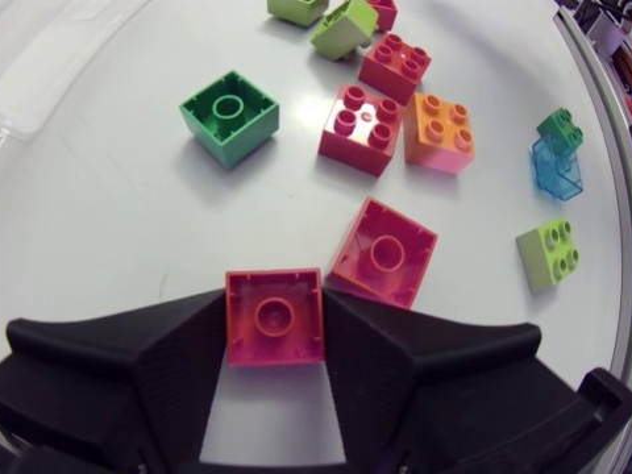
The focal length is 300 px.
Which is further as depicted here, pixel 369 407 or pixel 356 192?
pixel 356 192

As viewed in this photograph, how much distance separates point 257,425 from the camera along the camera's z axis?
0.103 meters

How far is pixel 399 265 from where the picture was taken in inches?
4.15

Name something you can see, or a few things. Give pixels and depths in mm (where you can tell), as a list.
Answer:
- orange brick (443,132): 123 mm
- dark green brick (231,116): 112 mm
- lime brick (549,250)
- clear blue brick (556,169)
- red single-stud brick (274,323): 99 mm
- red four-stud brick (364,127): 123 mm

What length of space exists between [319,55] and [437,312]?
153mm

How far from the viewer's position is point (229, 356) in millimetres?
92

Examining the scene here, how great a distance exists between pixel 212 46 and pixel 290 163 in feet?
0.325

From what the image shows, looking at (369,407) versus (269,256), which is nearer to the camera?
(369,407)

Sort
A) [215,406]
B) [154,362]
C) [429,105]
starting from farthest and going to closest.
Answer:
[429,105]
[215,406]
[154,362]

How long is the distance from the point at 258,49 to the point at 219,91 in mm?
58

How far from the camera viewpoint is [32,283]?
0.100m

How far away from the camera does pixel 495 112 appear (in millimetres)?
163

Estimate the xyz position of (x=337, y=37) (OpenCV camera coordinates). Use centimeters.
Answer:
(1.5, -10.7, 13.6)

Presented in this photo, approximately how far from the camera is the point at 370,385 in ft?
0.205

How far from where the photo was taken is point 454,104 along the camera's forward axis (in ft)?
0.425

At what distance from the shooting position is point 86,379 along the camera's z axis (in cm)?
3.6

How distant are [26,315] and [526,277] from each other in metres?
0.266

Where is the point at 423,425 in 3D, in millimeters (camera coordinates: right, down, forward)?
(19, 32, 42)
